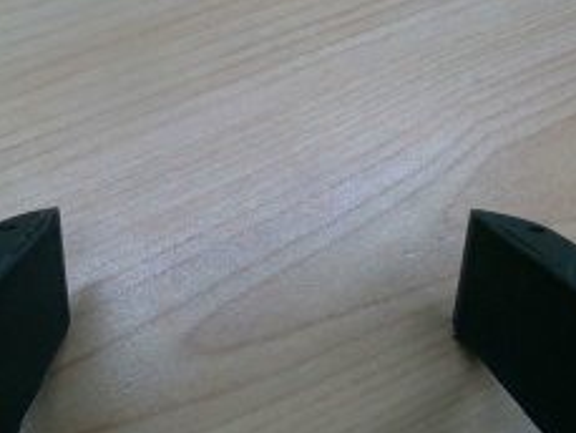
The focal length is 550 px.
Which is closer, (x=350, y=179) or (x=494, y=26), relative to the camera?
(x=350, y=179)

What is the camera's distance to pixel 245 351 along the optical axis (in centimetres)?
10.3

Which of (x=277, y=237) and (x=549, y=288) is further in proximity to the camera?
(x=277, y=237)

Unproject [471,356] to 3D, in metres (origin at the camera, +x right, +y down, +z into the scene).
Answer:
(0.034, 0.027, 0.109)

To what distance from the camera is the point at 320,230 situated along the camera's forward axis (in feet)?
0.39

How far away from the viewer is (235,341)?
0.10 meters

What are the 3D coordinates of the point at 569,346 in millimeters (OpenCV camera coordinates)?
(35, 16, 74)

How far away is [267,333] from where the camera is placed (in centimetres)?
10.5

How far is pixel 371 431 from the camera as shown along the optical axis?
0.10 meters

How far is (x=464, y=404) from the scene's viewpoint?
0.10m

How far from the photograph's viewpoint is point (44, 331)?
0.256ft

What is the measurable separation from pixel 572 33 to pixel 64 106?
0.13 m

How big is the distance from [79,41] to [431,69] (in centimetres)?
9.0

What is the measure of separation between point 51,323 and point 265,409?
0.136 feet

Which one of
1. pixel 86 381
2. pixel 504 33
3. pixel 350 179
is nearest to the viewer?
pixel 86 381

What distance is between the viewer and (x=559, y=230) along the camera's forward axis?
0.12m

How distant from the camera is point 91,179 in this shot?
116 mm

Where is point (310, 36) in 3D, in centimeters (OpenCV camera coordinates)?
(0.5, -4.7, 14.4)

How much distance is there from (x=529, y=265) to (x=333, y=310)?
4.0 cm

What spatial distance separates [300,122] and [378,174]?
0.072ft

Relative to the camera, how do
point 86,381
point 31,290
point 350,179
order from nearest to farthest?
point 31,290 → point 86,381 → point 350,179

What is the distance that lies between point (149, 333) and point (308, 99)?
0.221 ft

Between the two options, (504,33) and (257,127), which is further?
(504,33)
